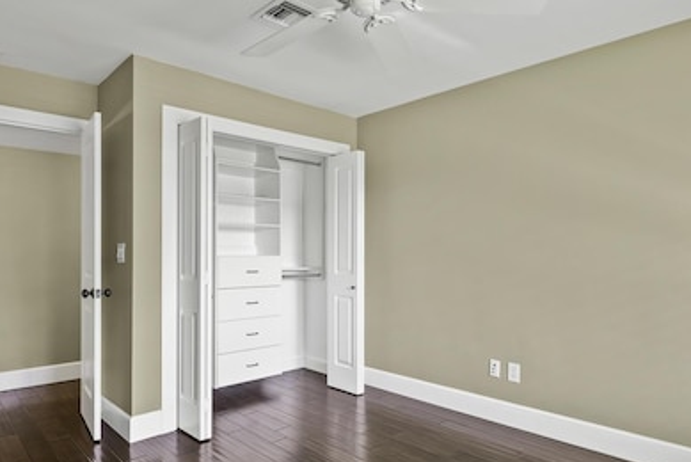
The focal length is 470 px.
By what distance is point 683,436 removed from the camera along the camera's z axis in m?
2.63

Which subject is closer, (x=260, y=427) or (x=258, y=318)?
(x=260, y=427)

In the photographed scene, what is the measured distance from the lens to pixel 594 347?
3.00 m

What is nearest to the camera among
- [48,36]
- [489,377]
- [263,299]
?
[48,36]

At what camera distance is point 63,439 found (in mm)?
2935

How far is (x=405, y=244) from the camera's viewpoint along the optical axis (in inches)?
162

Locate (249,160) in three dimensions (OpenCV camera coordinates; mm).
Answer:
(-934, -662, 4561)

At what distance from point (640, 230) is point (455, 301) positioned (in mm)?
1350

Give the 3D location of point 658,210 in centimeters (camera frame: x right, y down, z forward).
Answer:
(180, -11, 280)

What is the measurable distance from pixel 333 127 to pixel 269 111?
0.73 metres

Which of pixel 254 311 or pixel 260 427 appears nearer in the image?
pixel 260 427

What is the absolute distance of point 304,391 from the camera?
4.05 m

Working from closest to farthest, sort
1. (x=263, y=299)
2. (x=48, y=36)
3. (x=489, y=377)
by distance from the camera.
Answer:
(x=48, y=36) → (x=489, y=377) → (x=263, y=299)

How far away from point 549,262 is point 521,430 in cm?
119

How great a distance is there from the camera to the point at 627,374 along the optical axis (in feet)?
9.35

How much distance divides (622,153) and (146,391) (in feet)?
11.1

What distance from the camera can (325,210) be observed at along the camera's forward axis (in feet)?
14.5

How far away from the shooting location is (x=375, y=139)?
14.6ft

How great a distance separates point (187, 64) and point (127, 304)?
5.56 feet

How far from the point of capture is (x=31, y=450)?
276 cm

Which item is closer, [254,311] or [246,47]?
[246,47]

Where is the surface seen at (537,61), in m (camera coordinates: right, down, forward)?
(1.28, -1.13, 3.31)

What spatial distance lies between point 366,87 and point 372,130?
740 millimetres
